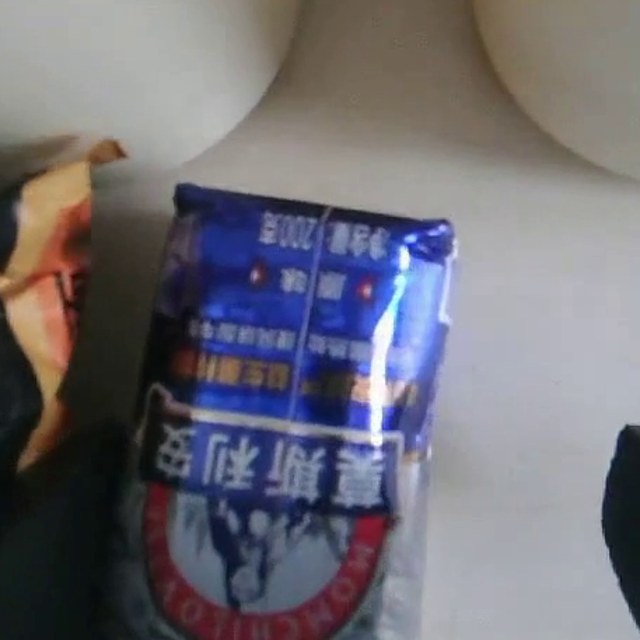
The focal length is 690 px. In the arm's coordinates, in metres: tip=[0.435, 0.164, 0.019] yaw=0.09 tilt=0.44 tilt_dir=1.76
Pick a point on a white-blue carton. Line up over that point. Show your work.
White-blue carton: pixel (291, 346)
Where the gripper would land: (375, 471)
Gap right in the image ≈ -0.011 m
Gap up in the image ≈ 0.021 m
Image right, in the arm's axes = (cos(yaw), sin(yaw)) = (cos(0.09), sin(0.09)) = (0.996, 0.090)
Image up, in the arm's axes = (-sin(yaw), cos(yaw)) = (-0.090, 0.996)
Move = gap right × image right + gap up × image up = -0.011 × (0.996, 0.090) + 0.021 × (-0.090, 0.996) = (-0.013, 0.020) m
Goal = tip + move = (0.435, 0.164) + (-0.013, 0.020) = (0.422, 0.184) m
Distance to move = √((-0.013)² + 0.020²) = 0.024 m
Lined up already (within 0.02 m)? 0.024 ≥ 0.02, so no
